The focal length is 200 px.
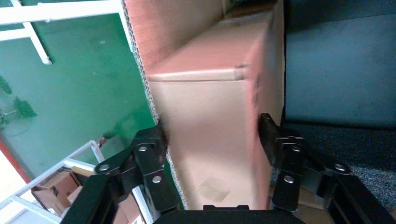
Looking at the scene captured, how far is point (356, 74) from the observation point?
303 millimetres

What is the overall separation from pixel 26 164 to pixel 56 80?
2.693 metres

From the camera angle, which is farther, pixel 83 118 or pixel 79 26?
pixel 83 118

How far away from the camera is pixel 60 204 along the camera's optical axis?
1289 mm

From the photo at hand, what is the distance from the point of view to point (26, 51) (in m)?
1.600

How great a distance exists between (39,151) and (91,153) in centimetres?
151.2

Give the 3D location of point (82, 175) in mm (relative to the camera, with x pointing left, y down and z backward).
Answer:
(792, 417, -1371)

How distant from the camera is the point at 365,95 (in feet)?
1.023

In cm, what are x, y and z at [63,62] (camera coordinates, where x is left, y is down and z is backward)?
(99.4, -38.6, -148.6)

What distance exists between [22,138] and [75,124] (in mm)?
1577

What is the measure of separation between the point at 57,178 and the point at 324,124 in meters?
1.572

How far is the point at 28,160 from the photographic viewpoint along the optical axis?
3.212 metres

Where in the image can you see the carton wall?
(159, 27)

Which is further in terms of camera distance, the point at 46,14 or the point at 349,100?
the point at 46,14

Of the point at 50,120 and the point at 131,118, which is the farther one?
the point at 50,120

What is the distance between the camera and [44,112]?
206.6 centimetres

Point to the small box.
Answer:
[210,92]

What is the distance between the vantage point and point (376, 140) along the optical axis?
1.003ft

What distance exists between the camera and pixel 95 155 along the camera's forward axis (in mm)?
1701
